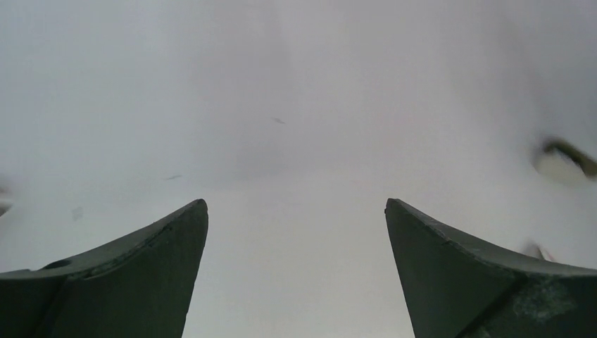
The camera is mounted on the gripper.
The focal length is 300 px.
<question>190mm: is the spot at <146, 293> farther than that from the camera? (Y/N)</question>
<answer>N</answer>
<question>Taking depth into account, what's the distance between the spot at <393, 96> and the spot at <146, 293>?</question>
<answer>374mm</answer>
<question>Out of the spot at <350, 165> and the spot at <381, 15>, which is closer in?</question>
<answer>The spot at <350, 165></answer>
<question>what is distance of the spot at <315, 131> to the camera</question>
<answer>368mm</answer>
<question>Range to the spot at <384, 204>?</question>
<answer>351mm</answer>
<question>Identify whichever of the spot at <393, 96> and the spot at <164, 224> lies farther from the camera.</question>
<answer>The spot at <393, 96></answer>
